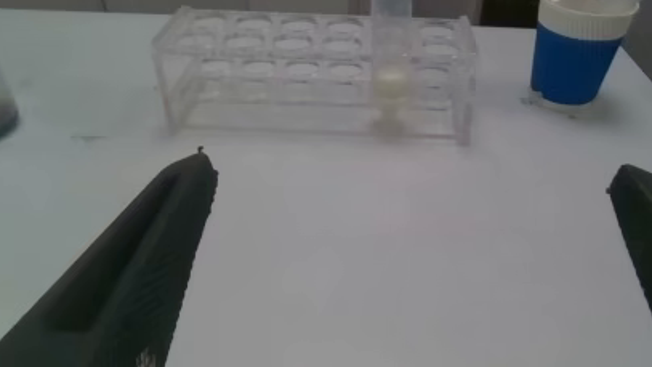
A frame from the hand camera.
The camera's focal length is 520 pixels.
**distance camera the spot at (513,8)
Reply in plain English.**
Roughly 241.4 centimeters from the viewpoint.

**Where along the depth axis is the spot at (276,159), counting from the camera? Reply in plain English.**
39.6 centimeters or so.

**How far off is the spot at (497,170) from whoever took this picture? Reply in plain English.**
Its depth is about 38.0 centimeters.

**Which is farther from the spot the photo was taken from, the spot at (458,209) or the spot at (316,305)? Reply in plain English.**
The spot at (458,209) is further.

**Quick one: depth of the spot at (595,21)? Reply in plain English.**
About 38.4 centimeters.

